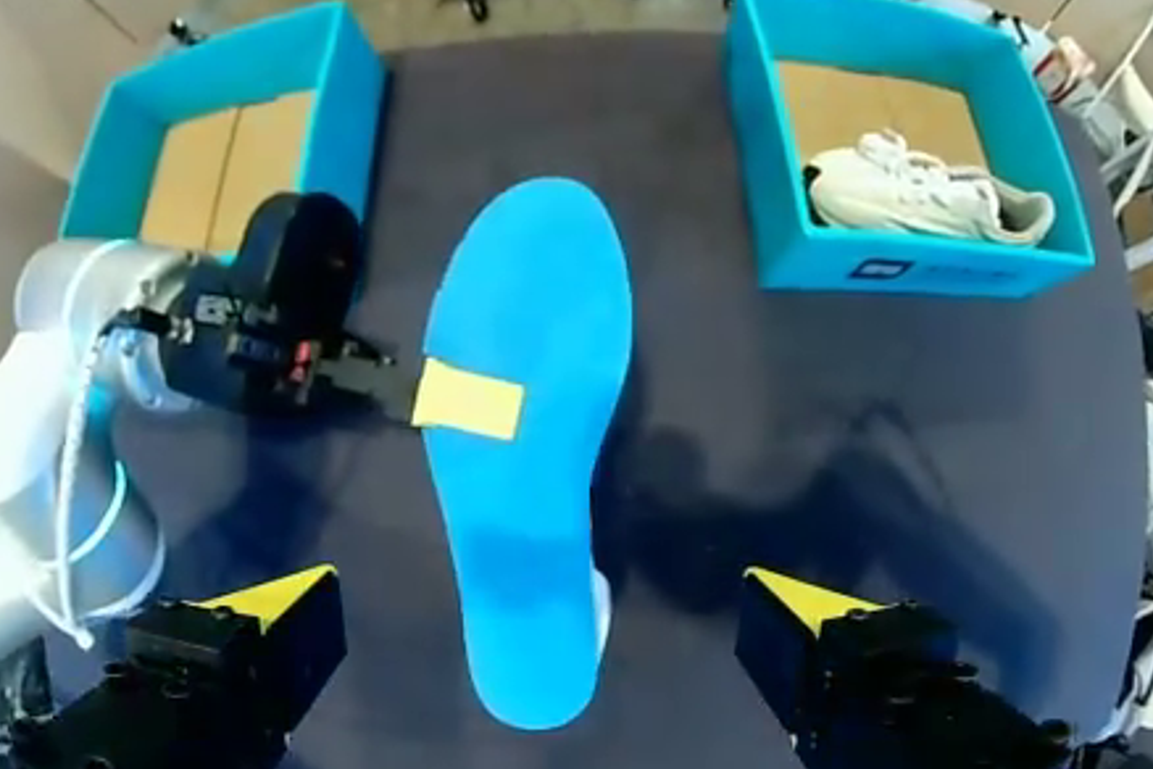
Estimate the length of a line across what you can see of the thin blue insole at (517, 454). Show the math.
Physical span: about 6.8 cm
Opposite edges: (430, 454), (596, 454)
Span in the image = 596 - 430 = 166 px
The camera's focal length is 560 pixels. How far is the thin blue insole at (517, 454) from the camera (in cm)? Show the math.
Distance from the camera = focal length * physical span / span in the image = 560 * 6.8 / 166 = 22.9 cm
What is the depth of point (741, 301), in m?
0.513
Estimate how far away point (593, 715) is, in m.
0.467
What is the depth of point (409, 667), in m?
0.489
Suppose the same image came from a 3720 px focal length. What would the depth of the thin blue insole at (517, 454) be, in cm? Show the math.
Distance from the camera = focal length * physical span / span in the image = 3720 * 6.8 / 166 = 152.4 cm
